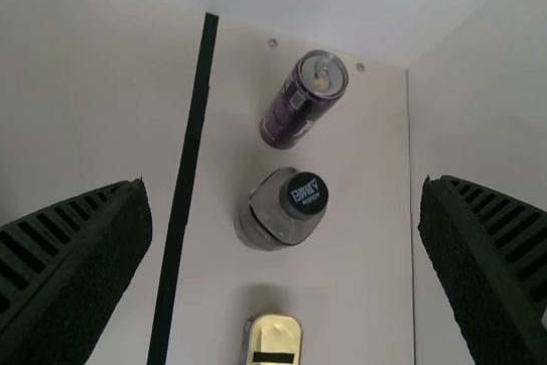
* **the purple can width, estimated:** 5.1 centimetres
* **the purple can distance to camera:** 39.4 centimetres
